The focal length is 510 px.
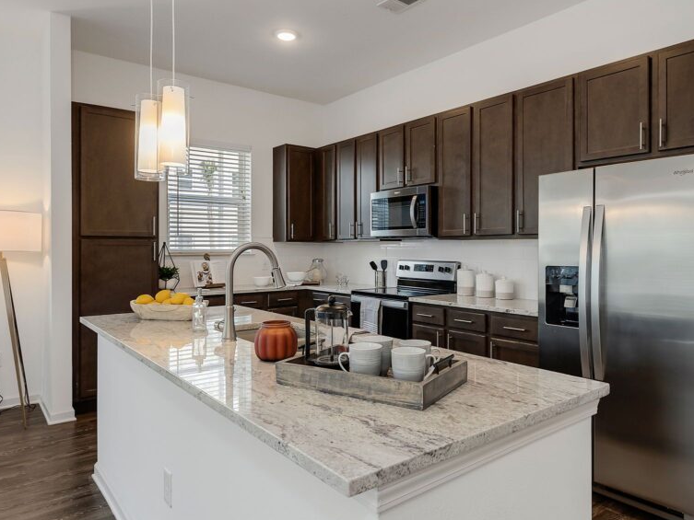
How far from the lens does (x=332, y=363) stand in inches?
56.3

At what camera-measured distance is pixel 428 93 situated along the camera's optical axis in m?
4.64

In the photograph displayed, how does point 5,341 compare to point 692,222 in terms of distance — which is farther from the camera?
point 5,341

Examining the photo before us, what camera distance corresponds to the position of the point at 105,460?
8.90ft

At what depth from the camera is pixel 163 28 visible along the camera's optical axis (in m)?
3.87

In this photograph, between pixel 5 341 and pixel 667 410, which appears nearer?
pixel 667 410

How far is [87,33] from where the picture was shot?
3.95 metres

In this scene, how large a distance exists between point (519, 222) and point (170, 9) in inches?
113

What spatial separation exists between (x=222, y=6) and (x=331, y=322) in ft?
9.53

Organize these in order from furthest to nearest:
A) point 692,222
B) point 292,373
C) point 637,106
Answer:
1. point 637,106
2. point 692,222
3. point 292,373

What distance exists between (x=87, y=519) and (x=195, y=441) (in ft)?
3.95

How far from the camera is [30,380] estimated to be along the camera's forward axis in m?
4.20

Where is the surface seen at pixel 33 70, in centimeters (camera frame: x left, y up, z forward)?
(258, 156, 412)

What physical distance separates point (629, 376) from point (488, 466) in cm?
170

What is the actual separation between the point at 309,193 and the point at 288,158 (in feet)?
1.43

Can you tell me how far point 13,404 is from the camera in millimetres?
4122

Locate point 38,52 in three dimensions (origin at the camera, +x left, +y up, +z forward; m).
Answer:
(2.55, 1.72, 4.12)

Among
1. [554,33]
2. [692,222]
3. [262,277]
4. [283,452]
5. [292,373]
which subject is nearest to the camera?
[283,452]

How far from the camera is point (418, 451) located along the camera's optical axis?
0.97m

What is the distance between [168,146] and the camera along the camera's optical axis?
2.10m

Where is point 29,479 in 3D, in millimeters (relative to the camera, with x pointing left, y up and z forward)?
(1752, -1214, 2840)

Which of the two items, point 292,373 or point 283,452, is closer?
point 283,452

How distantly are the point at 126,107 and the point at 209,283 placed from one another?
178cm
